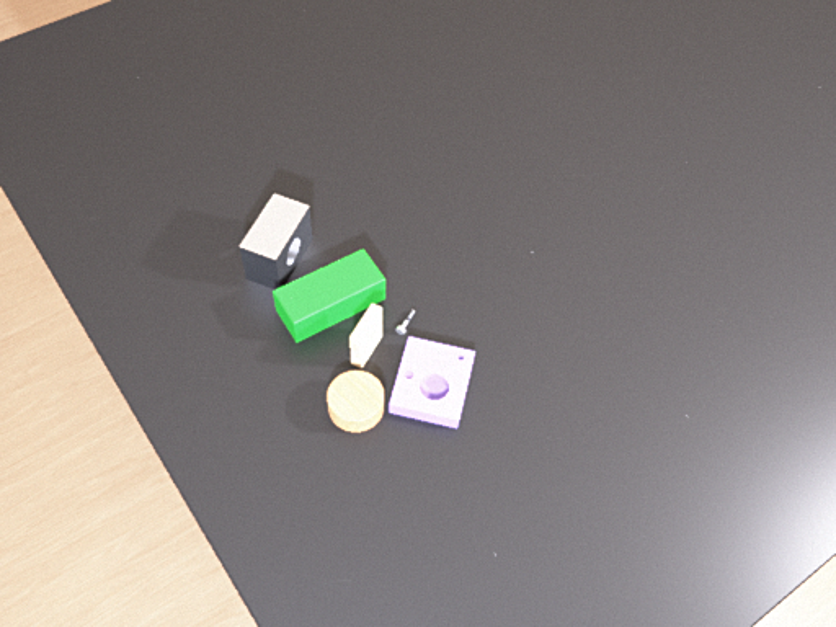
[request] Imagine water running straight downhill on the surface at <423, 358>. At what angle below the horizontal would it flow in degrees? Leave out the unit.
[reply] 0
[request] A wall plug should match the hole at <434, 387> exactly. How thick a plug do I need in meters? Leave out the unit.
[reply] 0.028
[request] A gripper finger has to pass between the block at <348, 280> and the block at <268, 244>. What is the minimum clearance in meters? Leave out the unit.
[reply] 0.018
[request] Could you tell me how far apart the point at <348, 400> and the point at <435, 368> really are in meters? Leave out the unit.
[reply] 0.089
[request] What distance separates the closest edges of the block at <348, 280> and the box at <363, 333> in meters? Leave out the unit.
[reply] 0.026
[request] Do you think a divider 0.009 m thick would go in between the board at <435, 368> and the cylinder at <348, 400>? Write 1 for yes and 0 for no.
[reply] 0
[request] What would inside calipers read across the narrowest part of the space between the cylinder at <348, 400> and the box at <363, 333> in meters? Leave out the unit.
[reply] 0.015
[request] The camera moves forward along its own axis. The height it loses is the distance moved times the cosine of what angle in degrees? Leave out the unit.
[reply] 33
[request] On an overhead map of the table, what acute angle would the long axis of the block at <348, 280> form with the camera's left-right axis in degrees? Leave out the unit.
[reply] 32
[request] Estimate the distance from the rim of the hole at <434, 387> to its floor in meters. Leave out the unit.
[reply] 0.012
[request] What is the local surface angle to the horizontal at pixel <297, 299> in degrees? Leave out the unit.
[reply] 0
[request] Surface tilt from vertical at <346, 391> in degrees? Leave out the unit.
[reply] 90
